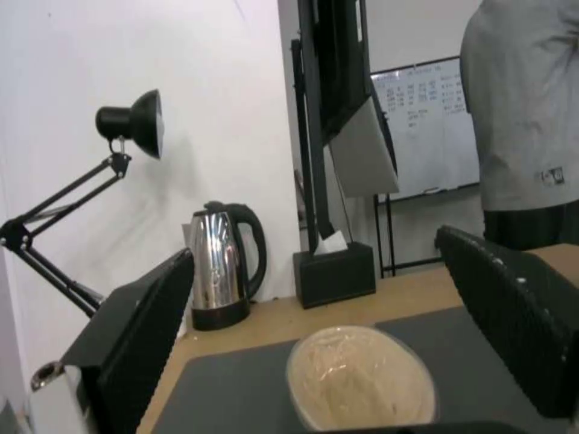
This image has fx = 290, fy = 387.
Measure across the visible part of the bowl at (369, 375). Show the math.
Physical span ≈ 15.1 cm
Edges: (287, 381), (429, 372)
Apparent span = sqrt((429 - 287)^2 + (381 - 372)^2) = 142 px
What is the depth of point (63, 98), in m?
0.820
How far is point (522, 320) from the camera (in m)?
0.082
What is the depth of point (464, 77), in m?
1.266
